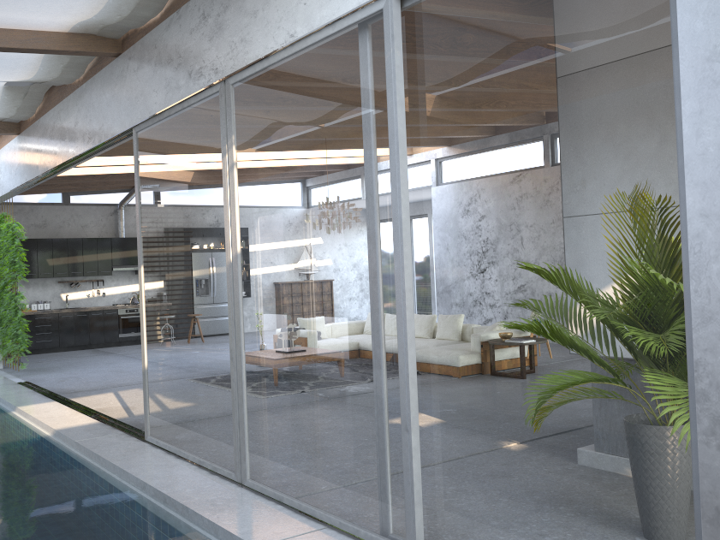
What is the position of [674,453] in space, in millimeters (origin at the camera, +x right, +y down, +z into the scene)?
(1072, 628, 2611)

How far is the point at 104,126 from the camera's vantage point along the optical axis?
7208 millimetres

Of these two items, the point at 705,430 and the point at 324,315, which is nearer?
the point at 705,430

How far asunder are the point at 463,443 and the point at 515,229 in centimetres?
102

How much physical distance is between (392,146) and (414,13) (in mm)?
645

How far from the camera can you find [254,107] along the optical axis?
478cm

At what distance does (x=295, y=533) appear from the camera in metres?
4.13

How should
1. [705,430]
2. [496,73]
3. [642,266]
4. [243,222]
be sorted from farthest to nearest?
[243,222] > [496,73] > [642,266] > [705,430]

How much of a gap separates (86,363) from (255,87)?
954 cm

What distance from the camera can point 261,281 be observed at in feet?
15.7

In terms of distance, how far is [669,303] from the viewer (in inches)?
102

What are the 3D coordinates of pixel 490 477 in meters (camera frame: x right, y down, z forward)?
(0.57, 0.90, 3.33)

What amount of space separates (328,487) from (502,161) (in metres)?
2.11

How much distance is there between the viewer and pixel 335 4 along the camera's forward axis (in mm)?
3986

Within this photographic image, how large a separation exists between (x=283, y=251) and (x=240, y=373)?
1012mm

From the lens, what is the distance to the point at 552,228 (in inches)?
118

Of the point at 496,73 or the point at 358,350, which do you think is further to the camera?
the point at 358,350

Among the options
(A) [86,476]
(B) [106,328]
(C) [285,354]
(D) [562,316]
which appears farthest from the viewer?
(B) [106,328]

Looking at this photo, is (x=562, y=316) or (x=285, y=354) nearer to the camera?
(x=562, y=316)

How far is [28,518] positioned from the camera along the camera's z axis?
478cm

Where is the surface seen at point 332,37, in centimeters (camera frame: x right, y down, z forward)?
(-15, -125, 404)

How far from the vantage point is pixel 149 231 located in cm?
636

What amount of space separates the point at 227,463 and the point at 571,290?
10.4ft
